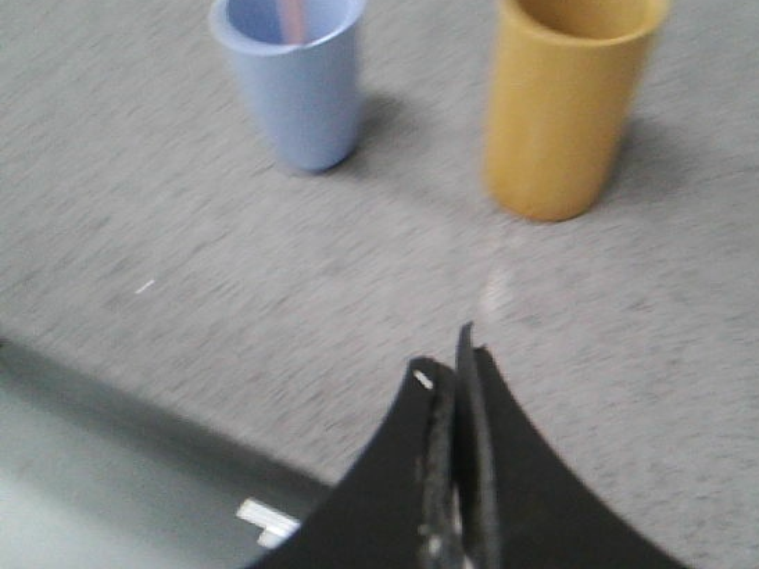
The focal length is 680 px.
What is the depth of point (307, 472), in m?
0.33
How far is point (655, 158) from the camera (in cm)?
44.9
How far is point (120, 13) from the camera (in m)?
0.55
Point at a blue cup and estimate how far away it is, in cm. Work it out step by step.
Location: (300, 90)
Endpoints: (232, 66), (357, 66)
Apparent span = 357 - 232 = 125 px
Real span ≈ 6.7 cm
Distance = focal length * real span / apparent span = 680 * 6.7 / 125 = 36.4 cm
